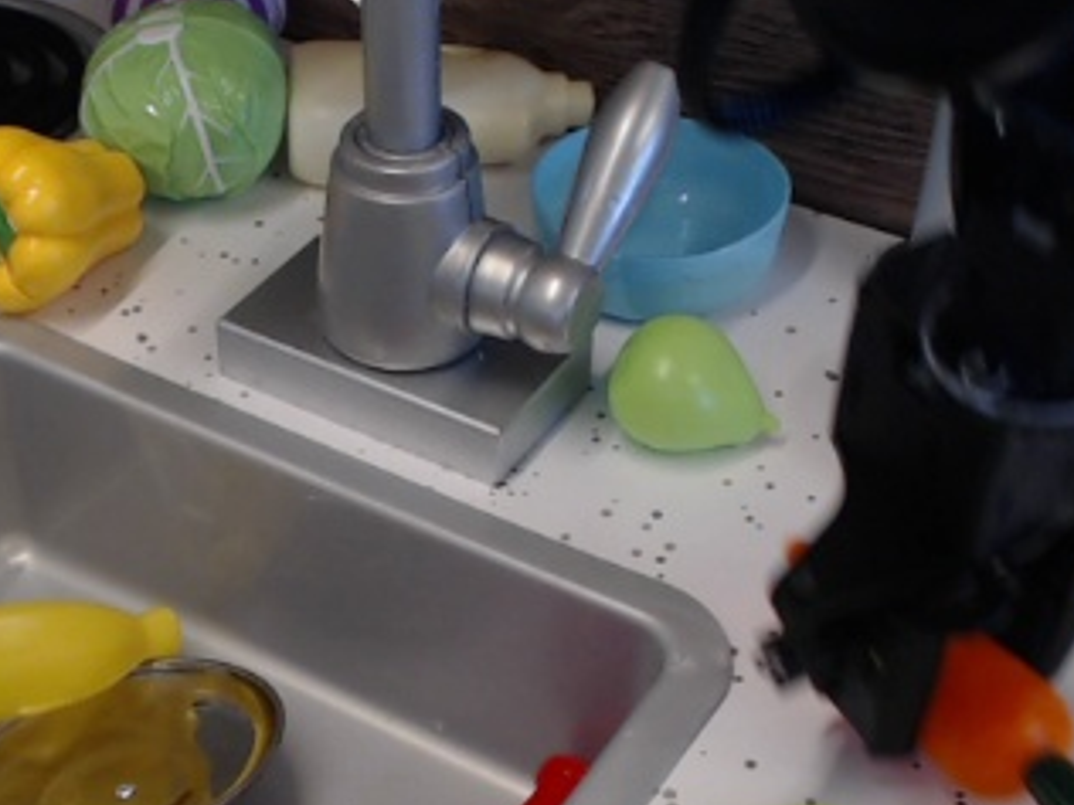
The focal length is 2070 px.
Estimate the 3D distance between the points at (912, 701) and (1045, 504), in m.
0.052
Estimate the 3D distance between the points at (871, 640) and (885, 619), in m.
0.006
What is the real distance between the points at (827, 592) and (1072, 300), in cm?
7.7
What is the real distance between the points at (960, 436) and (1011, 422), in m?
0.020
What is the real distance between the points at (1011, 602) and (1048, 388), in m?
0.103
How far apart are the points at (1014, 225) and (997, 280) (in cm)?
1.3
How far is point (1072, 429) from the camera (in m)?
0.377
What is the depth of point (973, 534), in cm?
40.9
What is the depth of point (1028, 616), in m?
0.465
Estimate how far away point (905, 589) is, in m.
0.421
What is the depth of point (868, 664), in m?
0.430
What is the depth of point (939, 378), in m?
0.385
